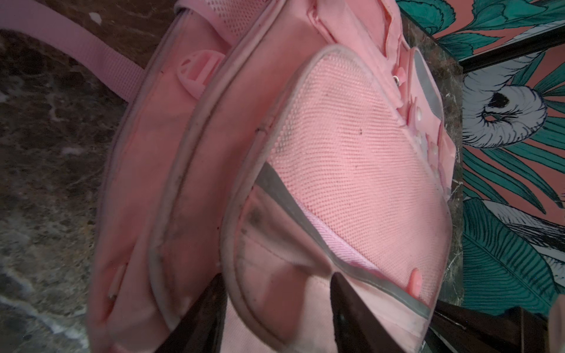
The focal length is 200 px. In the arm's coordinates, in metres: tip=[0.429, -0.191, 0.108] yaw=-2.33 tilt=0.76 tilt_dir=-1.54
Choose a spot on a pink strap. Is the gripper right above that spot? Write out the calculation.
Pink strap: at (42, 23)
Going straight down, the gripper lands at: (275, 284)
Error right in the image ≈ -0.103 m
Error up in the image ≈ 0.131 m
Image right, in the arm's axes = (cos(yaw), sin(yaw)) = (cos(-2.33), sin(-2.33)) = (-0.688, -0.725)
Image up, in the arm's axes = (-sin(yaw), cos(yaw)) = (0.725, -0.688)
Move = error right × image right + error up × image up = -0.103 × (-0.688, -0.725) + 0.131 × (0.725, -0.688) = (0.166, -0.015) m
Goal = tip + move = (0.429, -0.191) + (0.166, -0.015) = (0.595, -0.206) m
Distance to move = √(0.166² + (-0.015)²) = 0.167 m
Lined up (within 0.02 m)? 0.167 ≥ 0.02, so no
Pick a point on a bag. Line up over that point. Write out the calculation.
Bag: at (279, 168)
Going straight down, the gripper lands at: (275, 284)
Error right in the image ≈ -0.002 m
Error up in the image ≈ 0.052 m
Image right, in the arm's axes = (cos(yaw), sin(yaw)) = (cos(-2.33), sin(-2.33)) = (-0.688, -0.725)
Image up, in the arm's axes = (-sin(yaw), cos(yaw)) = (0.725, -0.688)
Move = error right × image right + error up × image up = -0.002 × (-0.688, -0.725) + 0.052 × (0.725, -0.688) = (0.039, -0.034) m
Goal = tip + move = (0.429, -0.191) + (0.039, -0.034) = (0.468, -0.225) m
Distance to move = √(0.039² + (-0.034)²) = 0.052 m
Lined up before moving (within 0.02 m)? 0.052 ≥ 0.02, so no
